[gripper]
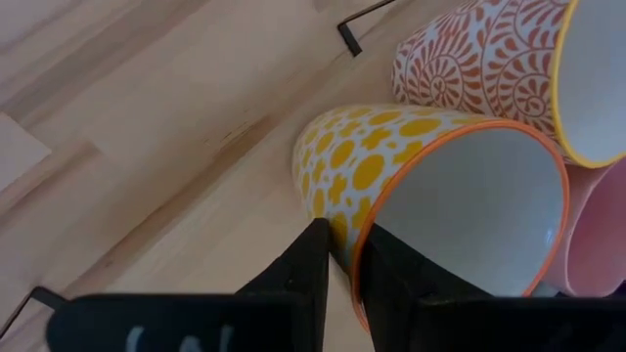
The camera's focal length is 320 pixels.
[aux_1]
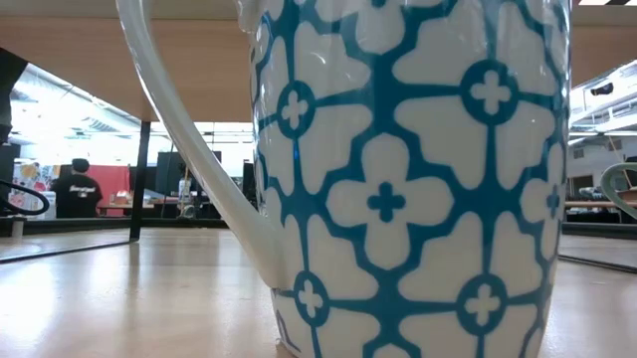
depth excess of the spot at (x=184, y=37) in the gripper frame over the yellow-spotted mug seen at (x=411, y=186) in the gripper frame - 123 millimetres
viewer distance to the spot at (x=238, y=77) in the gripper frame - 306 millimetres
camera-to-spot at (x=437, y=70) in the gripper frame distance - 161 millimetres
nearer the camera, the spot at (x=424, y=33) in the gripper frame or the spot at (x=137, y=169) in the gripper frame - The spot at (x=424, y=33) in the gripper frame
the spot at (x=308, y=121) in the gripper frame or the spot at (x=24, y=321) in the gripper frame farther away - The spot at (x=24, y=321) in the gripper frame
